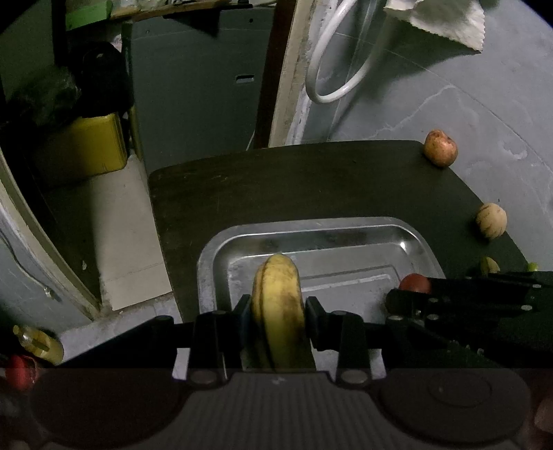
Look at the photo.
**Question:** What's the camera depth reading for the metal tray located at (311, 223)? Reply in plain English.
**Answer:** Estimated at 21 cm.

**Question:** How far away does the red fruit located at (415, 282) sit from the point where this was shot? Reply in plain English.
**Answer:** The red fruit located at (415, 282) sits about 17 cm away.

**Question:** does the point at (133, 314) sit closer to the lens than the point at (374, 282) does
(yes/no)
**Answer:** No.

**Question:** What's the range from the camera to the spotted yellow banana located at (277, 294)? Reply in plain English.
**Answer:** I'd say 14 cm.

